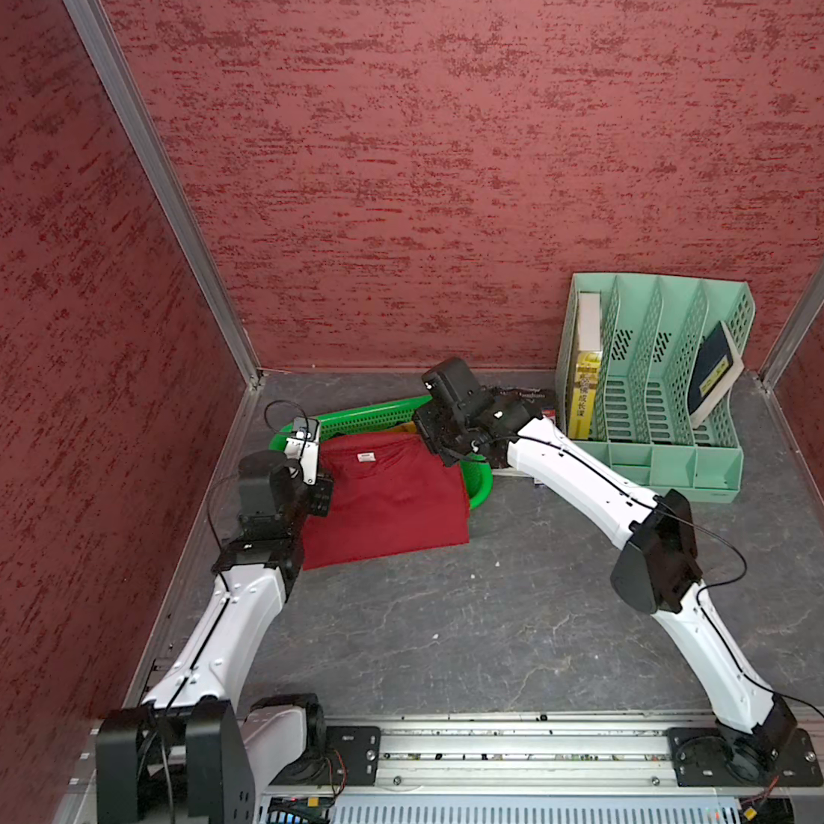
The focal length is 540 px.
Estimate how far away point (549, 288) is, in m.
1.088
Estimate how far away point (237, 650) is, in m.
0.489
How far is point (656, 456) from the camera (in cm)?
99.2
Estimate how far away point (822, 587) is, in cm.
92.0
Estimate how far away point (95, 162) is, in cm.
76.9
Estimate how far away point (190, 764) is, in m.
0.399
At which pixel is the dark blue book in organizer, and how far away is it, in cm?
(717, 364), 104.8 cm
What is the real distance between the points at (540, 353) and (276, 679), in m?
0.813
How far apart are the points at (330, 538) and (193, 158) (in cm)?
67.0
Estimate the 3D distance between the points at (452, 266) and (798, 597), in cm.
85.4
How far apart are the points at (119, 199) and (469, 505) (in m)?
0.713
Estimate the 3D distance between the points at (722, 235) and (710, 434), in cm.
38.9
